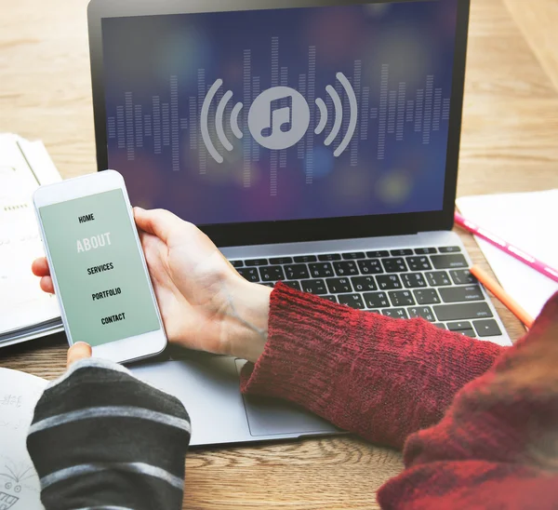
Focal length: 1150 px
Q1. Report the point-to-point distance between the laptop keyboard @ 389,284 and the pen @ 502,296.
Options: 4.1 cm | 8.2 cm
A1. 8.2 cm

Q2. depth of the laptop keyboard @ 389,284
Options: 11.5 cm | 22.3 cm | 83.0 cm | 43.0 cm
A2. 83.0 cm

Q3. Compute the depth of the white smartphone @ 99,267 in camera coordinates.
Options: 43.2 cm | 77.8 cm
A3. 77.8 cm

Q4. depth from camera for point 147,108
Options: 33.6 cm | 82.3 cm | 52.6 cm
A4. 82.3 cm

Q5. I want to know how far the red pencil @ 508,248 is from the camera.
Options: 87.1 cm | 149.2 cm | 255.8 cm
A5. 87.1 cm

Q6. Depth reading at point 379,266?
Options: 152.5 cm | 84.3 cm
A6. 84.3 cm

